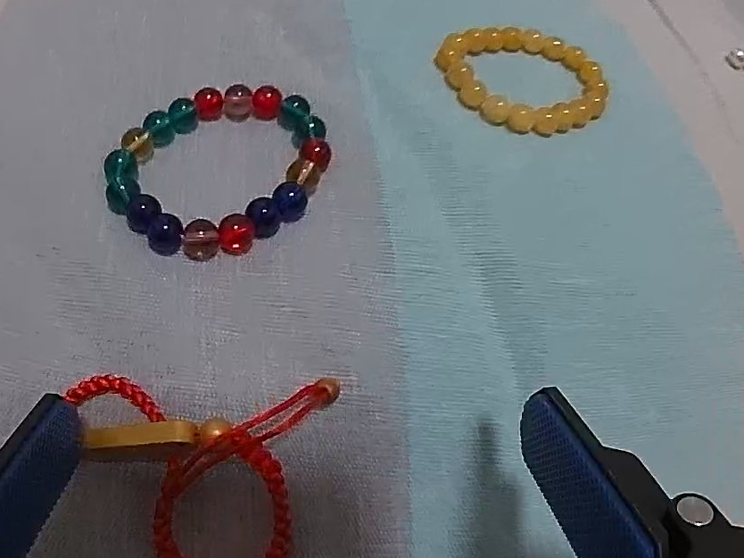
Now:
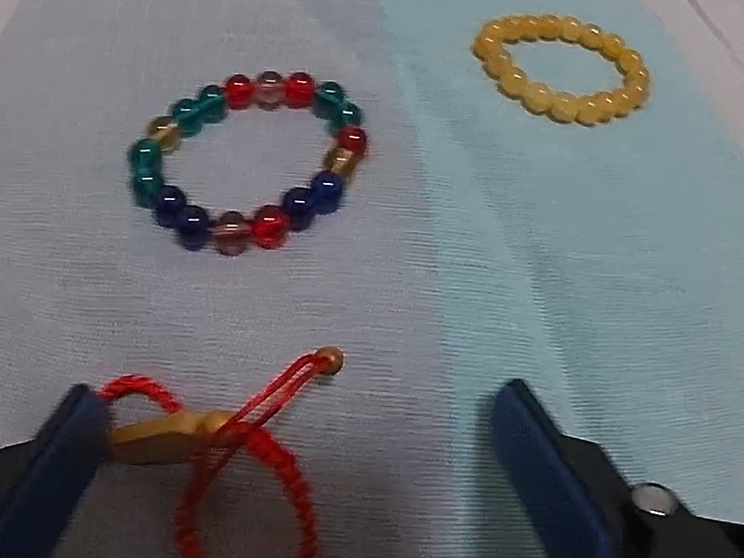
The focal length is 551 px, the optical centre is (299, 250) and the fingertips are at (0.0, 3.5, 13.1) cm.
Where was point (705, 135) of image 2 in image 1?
[663, 144]
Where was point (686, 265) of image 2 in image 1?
[638, 271]
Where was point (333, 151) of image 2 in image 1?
[297, 162]
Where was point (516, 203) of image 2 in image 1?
[471, 211]
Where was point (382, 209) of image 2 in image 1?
[342, 218]
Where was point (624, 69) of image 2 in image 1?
[584, 79]
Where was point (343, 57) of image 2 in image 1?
[309, 70]
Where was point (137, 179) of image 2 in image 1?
[113, 187]
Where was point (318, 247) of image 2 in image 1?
[282, 254]
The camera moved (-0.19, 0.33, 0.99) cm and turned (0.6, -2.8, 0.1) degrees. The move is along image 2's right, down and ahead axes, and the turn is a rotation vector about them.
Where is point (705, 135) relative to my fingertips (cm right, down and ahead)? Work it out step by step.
Match in image 1: (663, 144)
Lens distortion: too large to triangulate
Depth by eye ≈ 17.0 cm
Right of the camera ≈ 16.0 cm
Down from the camera ≈ -4.5 cm
From the fingertips = (right, down, depth) − fingertips = (16.0, -4.5, 17.0) − (0.0, 3.5, 13.1) = (16.0, -8.0, 3.9) cm
Would closing now pinch that exact spot? no
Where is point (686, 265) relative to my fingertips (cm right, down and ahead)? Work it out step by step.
Match in image 1: (638, 271)
Lens distortion: too large to triangulate
Depth by eye ≈ 14.2 cm
Right of the camera ≈ 12.2 cm
Down from the camera ≈ 0.5 cm
From the fingertips = (right, down, depth) − fingertips = (12.2, 0.5, 14.2) − (0.0, 3.5, 13.1) = (12.2, -3.0, 1.1) cm
Would closing now pinch that exact spot? no
